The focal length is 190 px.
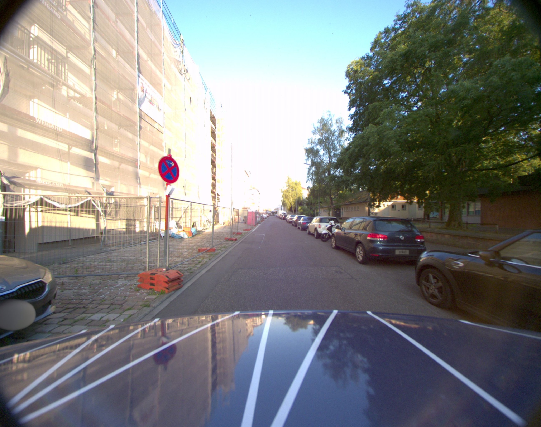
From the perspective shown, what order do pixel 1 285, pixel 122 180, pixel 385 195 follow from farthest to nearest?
pixel 385 195 → pixel 122 180 → pixel 1 285

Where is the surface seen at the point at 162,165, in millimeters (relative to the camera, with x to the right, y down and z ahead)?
(-2284, -1049, 3990)

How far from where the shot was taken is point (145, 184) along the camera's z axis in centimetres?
1324

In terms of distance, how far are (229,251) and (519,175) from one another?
2164cm

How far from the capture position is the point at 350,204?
36.5 m

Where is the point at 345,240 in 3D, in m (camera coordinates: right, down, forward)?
(2.66, 0.89, 6.87)

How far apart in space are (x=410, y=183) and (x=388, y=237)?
10.2 meters

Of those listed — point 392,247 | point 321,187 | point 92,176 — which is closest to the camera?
point 392,247

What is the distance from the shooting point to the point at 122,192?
441 inches

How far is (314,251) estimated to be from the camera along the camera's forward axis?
8424 mm

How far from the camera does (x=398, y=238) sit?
5221mm

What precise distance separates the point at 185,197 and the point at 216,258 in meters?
10.4

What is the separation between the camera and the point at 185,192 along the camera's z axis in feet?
53.1

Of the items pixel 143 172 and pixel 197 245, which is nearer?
pixel 197 245

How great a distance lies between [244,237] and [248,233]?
250 centimetres

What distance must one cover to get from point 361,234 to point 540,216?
8.48 meters

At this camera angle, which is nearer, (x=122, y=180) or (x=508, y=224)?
(x=122, y=180)

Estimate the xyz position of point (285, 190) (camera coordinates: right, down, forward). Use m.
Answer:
(5.33, -9.78, 74.36)

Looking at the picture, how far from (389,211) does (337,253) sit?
1060 inches

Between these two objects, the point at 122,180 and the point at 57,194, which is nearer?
the point at 57,194

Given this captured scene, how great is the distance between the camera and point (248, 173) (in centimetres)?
6898

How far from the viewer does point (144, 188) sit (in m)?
13.1

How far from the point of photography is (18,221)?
7.05 meters
